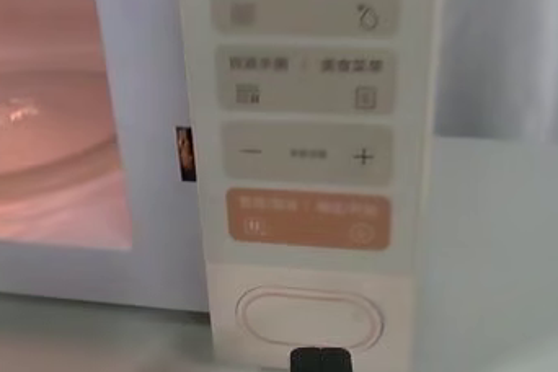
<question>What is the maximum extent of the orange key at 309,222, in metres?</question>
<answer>~0.059 m</answer>
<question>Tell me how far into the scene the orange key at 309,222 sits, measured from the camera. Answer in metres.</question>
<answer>~0.231 m</answer>
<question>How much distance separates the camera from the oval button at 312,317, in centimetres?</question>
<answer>~25.1 cm</answer>
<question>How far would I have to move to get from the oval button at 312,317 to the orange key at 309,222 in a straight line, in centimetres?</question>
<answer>~4.4 cm</answer>
